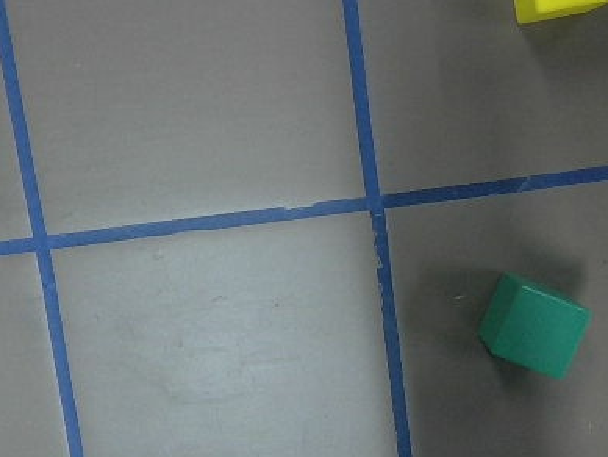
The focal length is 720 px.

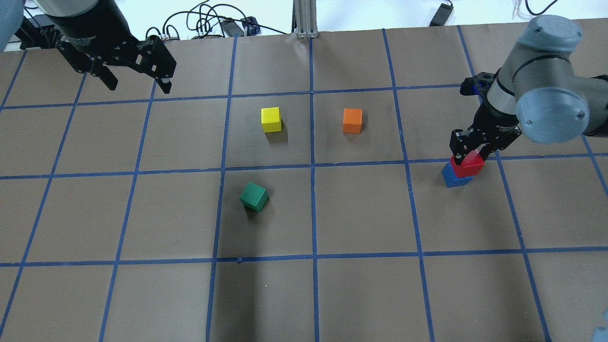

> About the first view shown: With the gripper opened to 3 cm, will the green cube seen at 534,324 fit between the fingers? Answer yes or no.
no
